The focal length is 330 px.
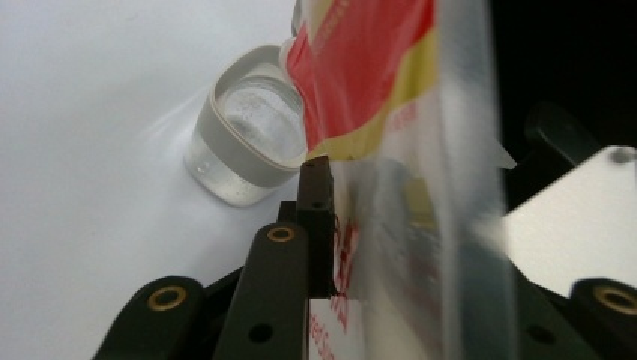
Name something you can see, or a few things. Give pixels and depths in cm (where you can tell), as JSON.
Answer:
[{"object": "bag", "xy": [391, 96]}, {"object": "jar", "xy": [245, 141], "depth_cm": 17.6}]

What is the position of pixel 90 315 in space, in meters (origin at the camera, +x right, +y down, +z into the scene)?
(-0.143, 0.086, 0.203)

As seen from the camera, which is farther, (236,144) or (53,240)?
(53,240)

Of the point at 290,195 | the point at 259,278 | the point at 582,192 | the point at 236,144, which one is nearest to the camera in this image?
the point at 259,278

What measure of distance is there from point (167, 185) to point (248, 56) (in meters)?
0.119

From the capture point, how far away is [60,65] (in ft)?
0.775

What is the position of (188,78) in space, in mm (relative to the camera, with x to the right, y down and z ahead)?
(-111, -87, 281)

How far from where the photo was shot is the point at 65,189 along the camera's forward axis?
0.216 meters

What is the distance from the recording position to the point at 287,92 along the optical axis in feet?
0.748

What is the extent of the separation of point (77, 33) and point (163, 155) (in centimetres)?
11.4

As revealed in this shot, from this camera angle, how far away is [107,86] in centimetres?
24.7

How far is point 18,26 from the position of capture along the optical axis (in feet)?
0.758

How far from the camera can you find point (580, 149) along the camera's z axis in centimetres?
40.2

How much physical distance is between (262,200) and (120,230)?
107 mm

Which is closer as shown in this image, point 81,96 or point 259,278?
point 259,278

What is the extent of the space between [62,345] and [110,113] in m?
0.158

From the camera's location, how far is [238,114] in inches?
11.04

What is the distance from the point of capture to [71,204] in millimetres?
215
